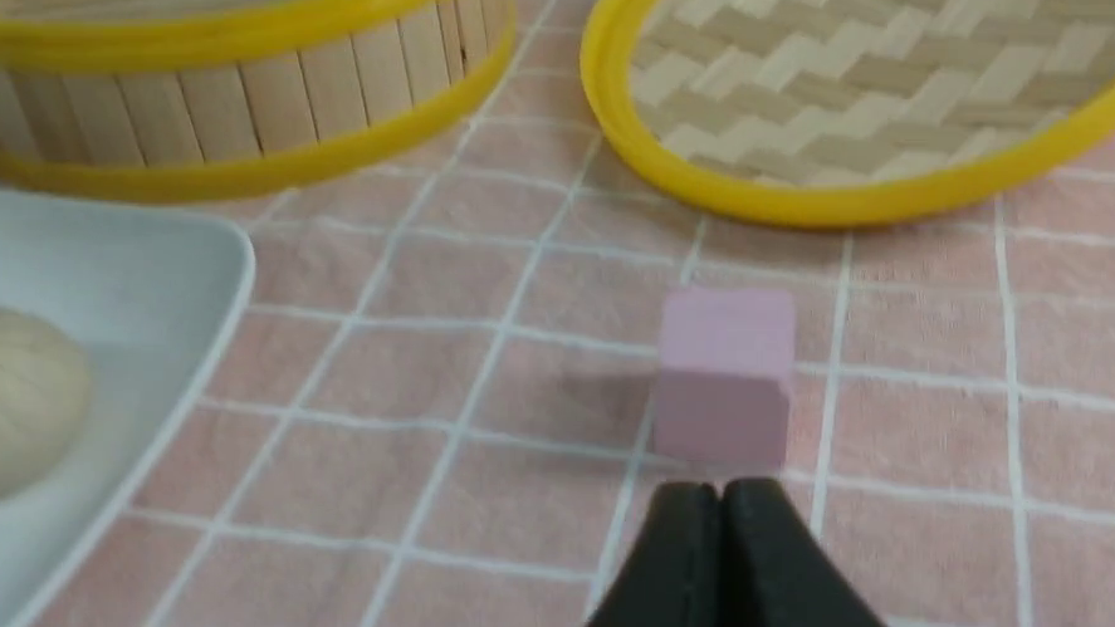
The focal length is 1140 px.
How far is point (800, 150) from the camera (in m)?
0.397
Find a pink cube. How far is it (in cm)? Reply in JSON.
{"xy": [727, 346], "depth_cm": 28.1}
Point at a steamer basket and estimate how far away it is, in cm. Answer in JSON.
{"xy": [247, 65], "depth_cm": 37.2}
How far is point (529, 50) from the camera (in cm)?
48.1
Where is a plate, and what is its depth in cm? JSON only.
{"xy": [128, 273], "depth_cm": 34.3}
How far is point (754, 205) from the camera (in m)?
0.369
